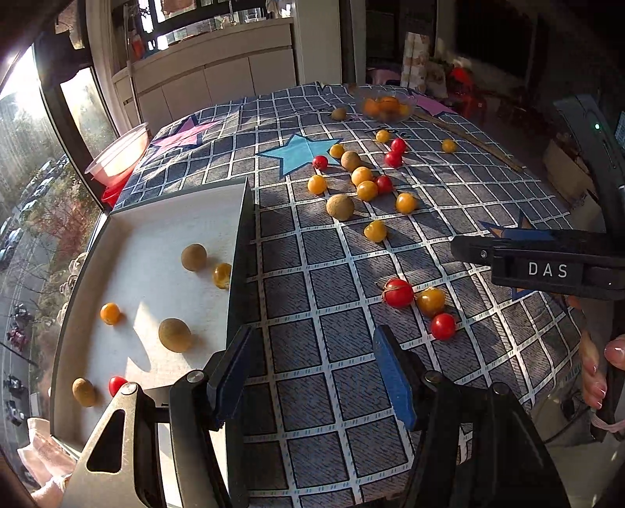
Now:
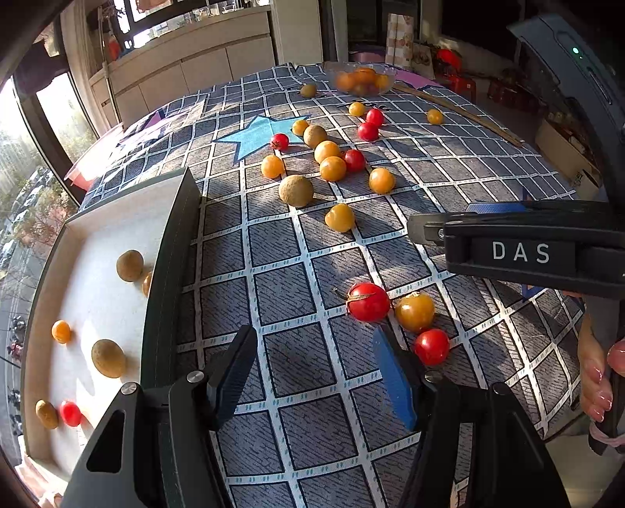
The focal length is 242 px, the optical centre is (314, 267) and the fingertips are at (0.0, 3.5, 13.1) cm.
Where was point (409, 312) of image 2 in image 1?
[427, 300]
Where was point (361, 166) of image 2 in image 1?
[389, 189]
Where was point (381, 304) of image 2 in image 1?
[407, 295]
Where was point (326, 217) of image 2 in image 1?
[365, 230]
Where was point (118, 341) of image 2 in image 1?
[185, 320]
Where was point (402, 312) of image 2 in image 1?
[422, 300]
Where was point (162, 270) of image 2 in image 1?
[238, 262]
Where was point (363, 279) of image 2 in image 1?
[393, 277]
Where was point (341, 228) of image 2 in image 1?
[376, 239]
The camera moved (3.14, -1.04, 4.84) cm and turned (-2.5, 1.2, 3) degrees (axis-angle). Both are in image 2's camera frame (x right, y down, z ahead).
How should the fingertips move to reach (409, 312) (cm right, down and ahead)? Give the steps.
Same point in image 1: (427, 300)
Lens distortion: small
Corrected for the turn = (427, 300) rotated by (2.5, -1.2, -3) degrees = (422, 283)
Parallax in y = 283 - 312 = -29 px
Pixels from centre = 283 - 267 = 16 px
Depth = (focal length * move down - pixels from centre * move ahead) / parallax = (242 * (-1.04) - 16 * 4.84) / (-29) = (-251.68 - 77.44) / (-29) = -329.12 / (-29) = 11.3 cm
Right of the camera ≈ 4.7 cm
Down from the camera ≈ 2.3 cm
From the fingertips = (right, down, depth) - fingertips = (4.7, 2.3, 11.3) - (0.0, 3.5, 13.1) = (4.7, -1.2, -1.8) cm
Would the fingertips close on that exact spot? maybe
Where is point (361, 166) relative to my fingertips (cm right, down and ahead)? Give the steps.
Same point in image 1: (389, 189)
Lens distortion: too large to triangulate
Depth ≈ 19.8 cm
Right of the camera ≈ 4.1 cm
Down from the camera ≈ -8.9 cm
From the fingertips = (right, down, depth) - fingertips = (4.1, -8.9, 19.8) - (0.0, 3.5, 13.1) = (4.1, -12.4, 6.7) cm
Would the fingertips close on that exact spot? no
